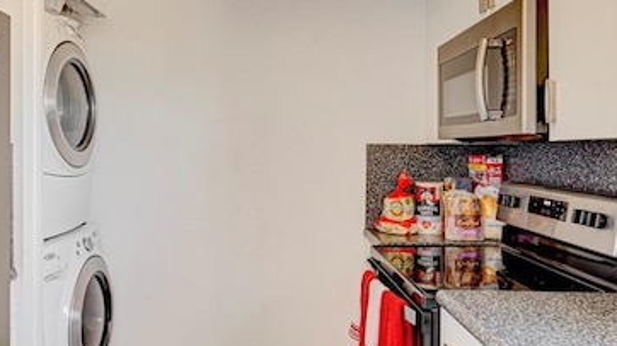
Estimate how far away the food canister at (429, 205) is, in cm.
232.8
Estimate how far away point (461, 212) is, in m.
2.20
